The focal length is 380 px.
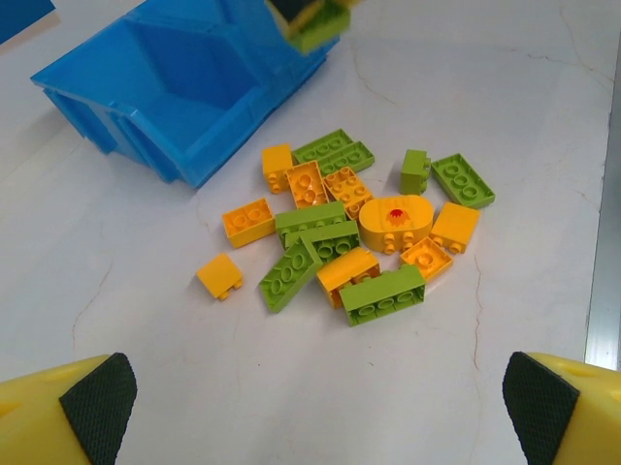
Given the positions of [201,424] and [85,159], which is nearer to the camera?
[201,424]

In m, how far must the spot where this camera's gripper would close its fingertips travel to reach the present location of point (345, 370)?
0.21

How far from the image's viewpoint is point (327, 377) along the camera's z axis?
288mm

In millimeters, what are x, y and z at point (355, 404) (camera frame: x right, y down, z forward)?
(32, 124, 273)

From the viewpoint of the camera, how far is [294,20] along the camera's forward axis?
0.32 meters

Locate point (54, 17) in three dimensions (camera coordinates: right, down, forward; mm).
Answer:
(-366, -306, 539)

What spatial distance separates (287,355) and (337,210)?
0.13m

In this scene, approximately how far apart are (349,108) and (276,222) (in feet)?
0.69

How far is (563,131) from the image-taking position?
387 mm

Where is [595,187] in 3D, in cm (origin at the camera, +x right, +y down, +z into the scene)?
(25.7, -4.0, 34.2)

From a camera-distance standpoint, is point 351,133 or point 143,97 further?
point 143,97

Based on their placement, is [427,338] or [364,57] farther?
[364,57]

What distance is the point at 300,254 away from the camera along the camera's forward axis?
0.31 m

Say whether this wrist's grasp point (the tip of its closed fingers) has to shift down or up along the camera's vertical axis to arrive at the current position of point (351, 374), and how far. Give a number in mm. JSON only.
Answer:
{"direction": "down", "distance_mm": 72}

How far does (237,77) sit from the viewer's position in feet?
1.51

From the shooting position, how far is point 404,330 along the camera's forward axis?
298 millimetres

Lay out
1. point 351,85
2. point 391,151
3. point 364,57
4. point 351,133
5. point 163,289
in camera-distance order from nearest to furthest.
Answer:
point 163,289
point 391,151
point 351,133
point 351,85
point 364,57

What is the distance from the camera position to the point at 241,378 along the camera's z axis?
0.30m

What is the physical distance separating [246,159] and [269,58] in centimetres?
22.1

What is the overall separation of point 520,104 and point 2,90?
655 mm

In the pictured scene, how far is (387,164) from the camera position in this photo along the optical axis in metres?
0.41

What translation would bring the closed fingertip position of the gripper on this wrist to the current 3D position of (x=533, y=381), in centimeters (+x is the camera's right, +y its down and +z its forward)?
(4.7, -0.2, -1.1)

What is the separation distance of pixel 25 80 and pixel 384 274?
1.854 ft

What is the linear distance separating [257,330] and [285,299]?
3.6 cm

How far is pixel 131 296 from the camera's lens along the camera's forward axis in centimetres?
36.8

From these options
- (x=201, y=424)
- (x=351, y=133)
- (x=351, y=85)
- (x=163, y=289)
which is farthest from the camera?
(x=351, y=85)

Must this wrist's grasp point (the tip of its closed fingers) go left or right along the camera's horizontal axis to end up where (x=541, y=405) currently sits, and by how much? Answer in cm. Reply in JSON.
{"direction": "right", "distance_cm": 4.7}
